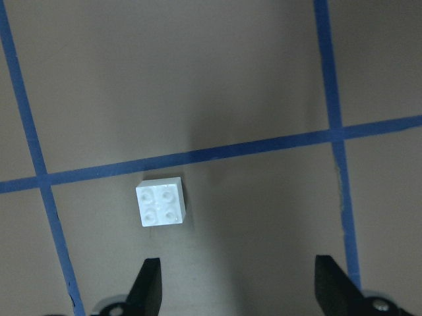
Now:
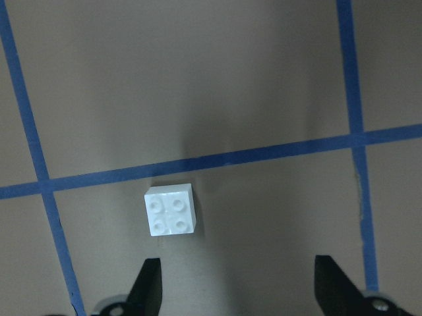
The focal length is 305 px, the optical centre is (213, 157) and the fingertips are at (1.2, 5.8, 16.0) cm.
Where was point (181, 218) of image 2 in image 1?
[170, 209]
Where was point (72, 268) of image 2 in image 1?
[70, 260]
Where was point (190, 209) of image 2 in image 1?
[179, 201]
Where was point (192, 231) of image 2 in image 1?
[181, 221]
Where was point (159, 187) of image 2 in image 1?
[151, 181]
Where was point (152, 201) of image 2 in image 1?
[143, 193]
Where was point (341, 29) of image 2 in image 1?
[319, 30]
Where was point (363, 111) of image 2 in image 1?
[341, 107]
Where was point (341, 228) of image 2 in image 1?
[324, 219]
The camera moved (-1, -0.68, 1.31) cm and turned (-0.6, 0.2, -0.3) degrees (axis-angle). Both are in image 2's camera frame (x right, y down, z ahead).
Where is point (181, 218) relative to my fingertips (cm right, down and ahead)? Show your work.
In image 1: (170, 209)
Lens distortion: small
Corrected for the turn = (170, 209) rotated by (0.6, -0.2, 0.3) degrees = (169, 206)
Parallax in x = 169 - 181 = -12 px
Pixels from centre = 169 - 213 = -44 px
Depth = (focal length × move right - pixels from centre × move ahead) / parallax = (305 × (-1) - (-44) × 1.31) / (-12) = (-305 - (-57.64)) / (-12) = -247.36 / (-12) = 20.6 cm
Right of the camera = (x - centre x) × depth / focal length = (181 - 213) × 20.6 / 305 = -2.2 cm
Down from the camera = (y - centre y) × depth / focal length = (218 - 157) × 20.6 / 305 = 4.1 cm
Offset = (right, down, depth) - fingertips = (-2.2, 4.1, 20.6) - (1.2, 5.8, 16.0) = (-3.4, -1.7, 4.6) cm
Would closing now pinch that exact spot? no
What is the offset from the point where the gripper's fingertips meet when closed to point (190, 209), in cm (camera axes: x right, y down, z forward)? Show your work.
In image 1: (179, 201)
Lens distortion: small
Corrected for the turn = (179, 201) rotated by (0.6, -0.2, 0.3) degrees = (178, 198)
Parallax in x = 178 - 190 = -12 px
Pixels from centre = 178 - 213 = -35 px
Depth = (focal length × move right - pixels from centre × move ahead) / parallax = (305 × (-1) - (-35) × 1.31) / (-12) = (-305 - (-45.85)) / (-12) = -259.15 / (-12) = 21.6 cm
Right of the camera = (x - centre x) × depth / focal length = (190 - 213) × 21.6 / 305 = -1.6 cm
Down from the camera = (y - centre y) × depth / focal length = (209 - 157) × 21.6 / 305 = 3.7 cm
Offset = (right, down, depth) - fingertips = (-1.6, 3.7, 21.6) - (1.2, 5.8, 16.0) = (-2.8, -2.1, 5.6) cm
Would closing now pinch that exact spot? no
